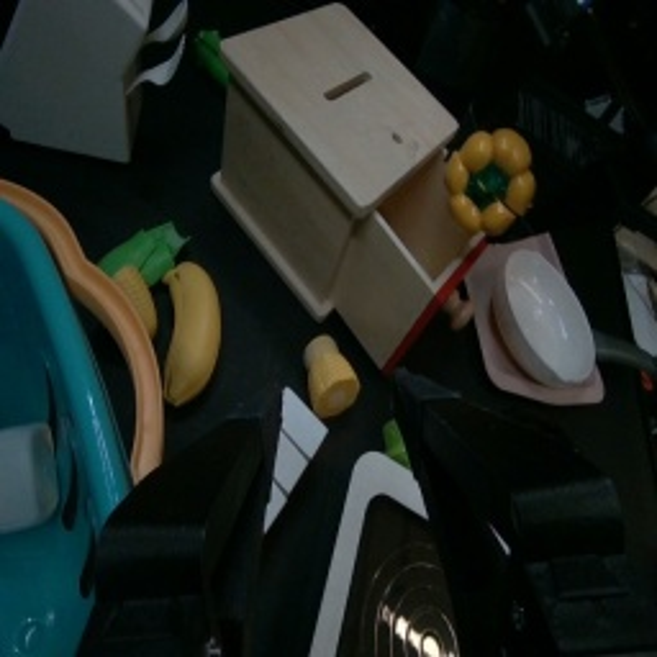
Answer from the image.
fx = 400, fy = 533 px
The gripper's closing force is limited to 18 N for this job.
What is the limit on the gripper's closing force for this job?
The closing force is limited to 18 N.
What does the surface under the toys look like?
A dark, nearly black surface
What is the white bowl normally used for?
It is normally used for holding food.
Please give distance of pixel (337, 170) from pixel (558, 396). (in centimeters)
29.4 centimeters
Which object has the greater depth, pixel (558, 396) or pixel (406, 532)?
pixel (558, 396)
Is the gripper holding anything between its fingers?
No, the gripper's fingers are open and it doesn't appear to be holding anything.
